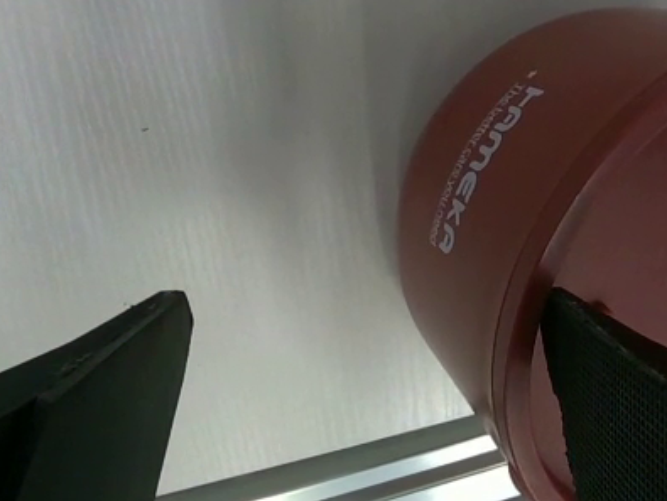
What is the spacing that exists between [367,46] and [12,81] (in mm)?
105

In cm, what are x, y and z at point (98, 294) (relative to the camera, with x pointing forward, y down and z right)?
(21.7, 1.4, -7.6)

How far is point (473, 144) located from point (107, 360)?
0.111 m

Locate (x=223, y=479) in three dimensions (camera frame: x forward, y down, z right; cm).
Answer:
(25.8, 8.8, -4.2)

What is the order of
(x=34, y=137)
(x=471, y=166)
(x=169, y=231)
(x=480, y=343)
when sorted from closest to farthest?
(x=480, y=343)
(x=471, y=166)
(x=34, y=137)
(x=169, y=231)

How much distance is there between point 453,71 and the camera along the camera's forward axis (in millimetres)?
217

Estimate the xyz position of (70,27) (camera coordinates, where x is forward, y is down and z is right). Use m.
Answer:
(0.185, -0.063, -0.074)

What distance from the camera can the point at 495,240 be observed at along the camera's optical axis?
149mm

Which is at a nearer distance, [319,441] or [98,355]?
[98,355]

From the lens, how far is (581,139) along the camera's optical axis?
13.8 cm

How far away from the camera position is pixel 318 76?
0.678 ft

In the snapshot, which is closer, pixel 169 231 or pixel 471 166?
pixel 471 166

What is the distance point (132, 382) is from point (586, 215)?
0.309 ft

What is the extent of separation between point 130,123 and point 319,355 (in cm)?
10.7

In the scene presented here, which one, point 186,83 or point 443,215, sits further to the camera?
point 186,83

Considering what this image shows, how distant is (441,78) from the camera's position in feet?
0.711

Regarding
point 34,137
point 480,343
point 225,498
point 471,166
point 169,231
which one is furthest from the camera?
point 225,498

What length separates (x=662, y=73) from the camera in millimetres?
134

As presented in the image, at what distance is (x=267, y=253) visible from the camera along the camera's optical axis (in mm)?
226

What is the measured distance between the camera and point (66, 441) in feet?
0.309

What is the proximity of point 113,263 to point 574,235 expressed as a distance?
144mm

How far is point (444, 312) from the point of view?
0.172 meters

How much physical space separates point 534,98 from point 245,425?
0.159 m
